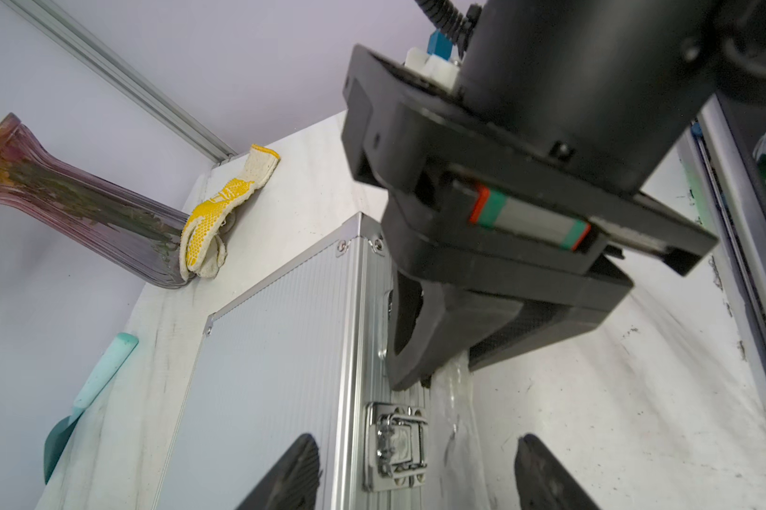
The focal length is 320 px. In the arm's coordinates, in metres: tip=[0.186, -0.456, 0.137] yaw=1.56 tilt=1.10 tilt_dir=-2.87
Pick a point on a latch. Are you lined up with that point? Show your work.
Latch: pixel (396, 446)
Where the gripper would land if lowered vertically: (523, 467)
Error right in the picture ≈ -0.024 m
Error up in the picture ≈ 0.004 m
Picture right, in the arm's axes = (cos(yaw), sin(yaw)) = (cos(1.56), sin(1.56)) = (0.011, 1.000)
Picture up, in the arm's axes = (-sin(yaw), cos(yaw)) = (-1.000, 0.011)
Move = error right · picture right + error up · picture up = -0.024 · (0.011, 1.000) + 0.004 · (-1.000, 0.011) = (-0.004, -0.024) m
Target = tip + move = (0.186, -0.456) + (-0.004, -0.024) = (0.182, -0.480) m
Distance to move = √((-0.004)² + (-0.024)²) = 0.024 m
Lined up (within 0.02 m)? 0.024 ≥ 0.02, so no
